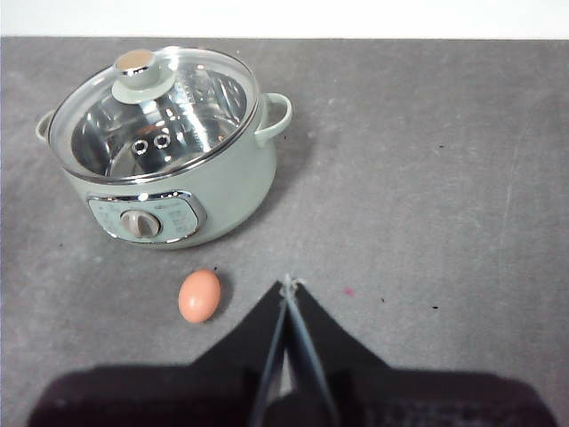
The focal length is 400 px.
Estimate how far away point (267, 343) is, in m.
0.088
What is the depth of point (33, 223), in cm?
54.8
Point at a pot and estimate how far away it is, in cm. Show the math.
Position in the image: (192, 192)
Endpoints: (87, 206), (258, 84)
Span in the image = √((258 - 87)² + (206 - 84)²) = 210 px
Real span ≈ 22.5 cm
Distance from the camera = focal length × real span / span in the image = 400 × 22.5 / 210 = 42.9 cm
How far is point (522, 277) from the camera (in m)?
0.418
